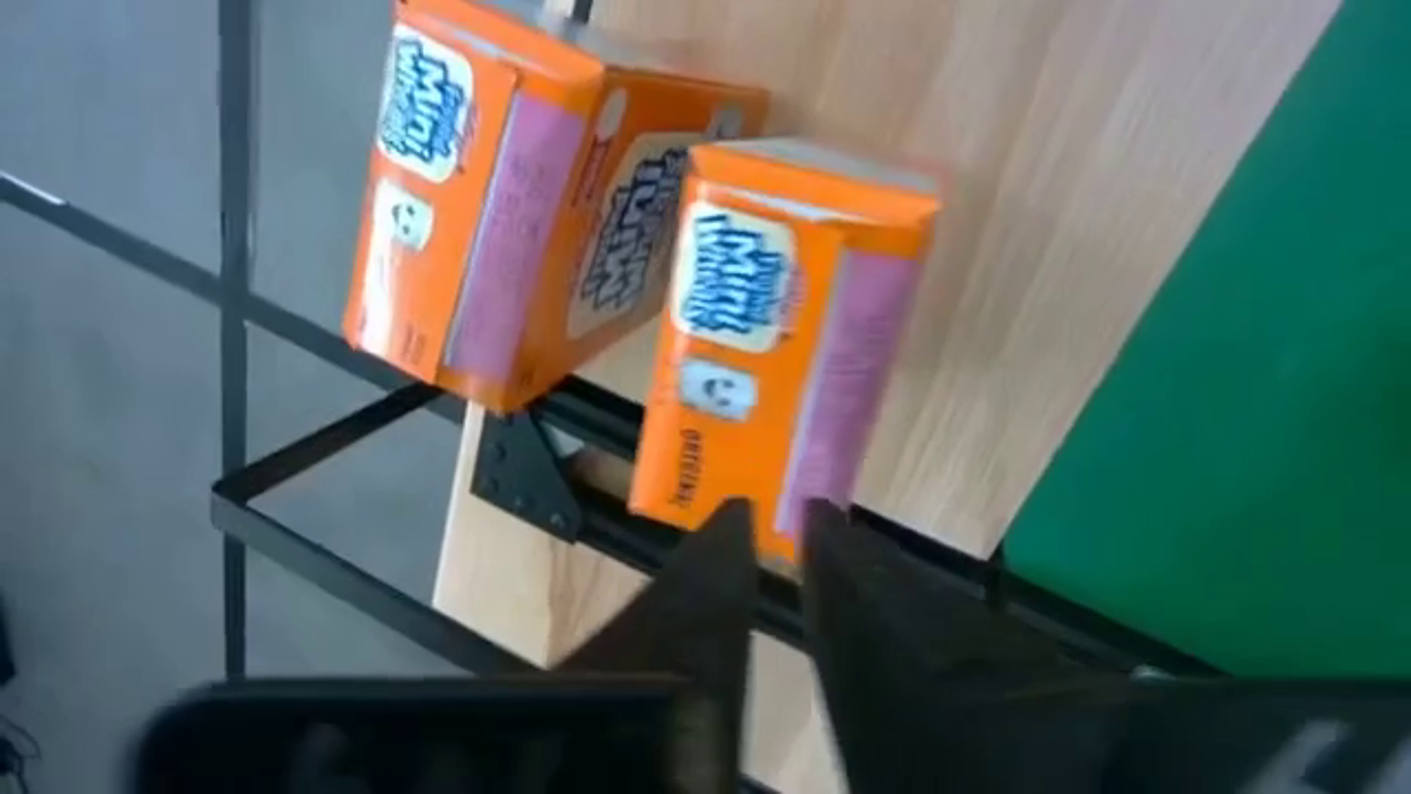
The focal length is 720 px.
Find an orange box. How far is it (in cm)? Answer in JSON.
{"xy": [805, 219], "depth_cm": 11.1}
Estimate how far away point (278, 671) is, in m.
1.93
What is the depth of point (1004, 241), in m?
0.22
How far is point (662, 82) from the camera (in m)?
0.14
